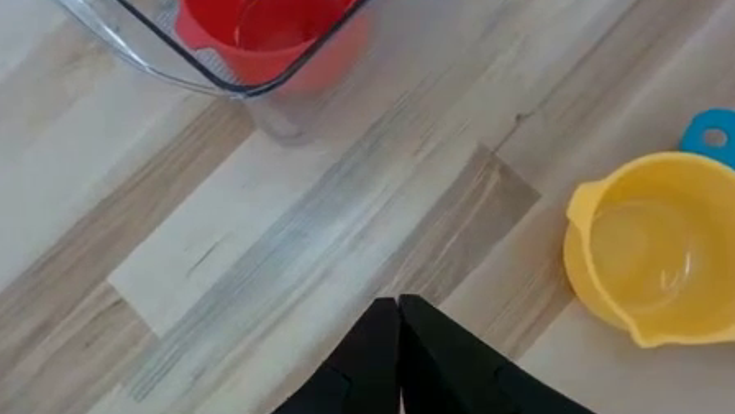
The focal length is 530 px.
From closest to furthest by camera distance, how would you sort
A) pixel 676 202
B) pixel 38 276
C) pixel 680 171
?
pixel 680 171, pixel 676 202, pixel 38 276

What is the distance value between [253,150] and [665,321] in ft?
0.696

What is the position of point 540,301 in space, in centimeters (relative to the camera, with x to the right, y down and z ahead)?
(8.3, 4.6, 25.7)

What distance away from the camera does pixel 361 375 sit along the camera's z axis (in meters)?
0.070

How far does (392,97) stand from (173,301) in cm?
15.5

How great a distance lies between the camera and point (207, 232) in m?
0.272

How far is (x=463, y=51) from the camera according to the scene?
28.8 centimetres

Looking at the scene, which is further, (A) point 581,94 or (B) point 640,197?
(A) point 581,94

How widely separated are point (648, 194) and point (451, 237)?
0.305 feet

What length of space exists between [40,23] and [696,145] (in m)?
0.355

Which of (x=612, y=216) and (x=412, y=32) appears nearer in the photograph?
(x=612, y=216)

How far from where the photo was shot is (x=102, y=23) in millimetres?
194

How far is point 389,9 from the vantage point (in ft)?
0.968

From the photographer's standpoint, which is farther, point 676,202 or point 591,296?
point 676,202

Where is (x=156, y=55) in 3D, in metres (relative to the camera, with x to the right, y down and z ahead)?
(-0.075, -0.054, 0.187)

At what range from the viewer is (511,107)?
0.917 ft

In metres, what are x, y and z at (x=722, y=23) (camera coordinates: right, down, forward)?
(0.184, -0.095, 0.284)

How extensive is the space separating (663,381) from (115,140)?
0.301m

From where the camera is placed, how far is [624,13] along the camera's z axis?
0.288 meters

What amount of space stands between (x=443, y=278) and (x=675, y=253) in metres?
0.111

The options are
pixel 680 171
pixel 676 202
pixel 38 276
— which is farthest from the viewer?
pixel 38 276

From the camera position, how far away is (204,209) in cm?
27.5

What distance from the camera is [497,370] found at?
0.072 meters
